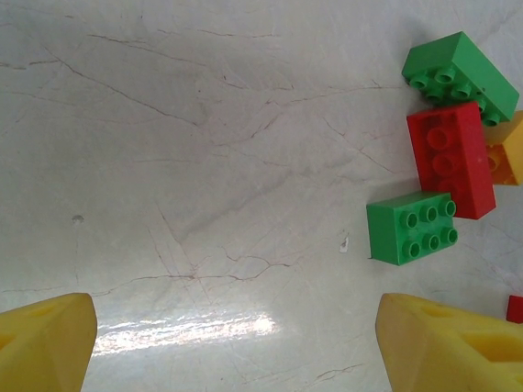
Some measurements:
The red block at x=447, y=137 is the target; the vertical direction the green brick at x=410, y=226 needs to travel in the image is up.
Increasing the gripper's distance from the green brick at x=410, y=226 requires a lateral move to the left.
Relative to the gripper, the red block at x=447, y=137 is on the right.
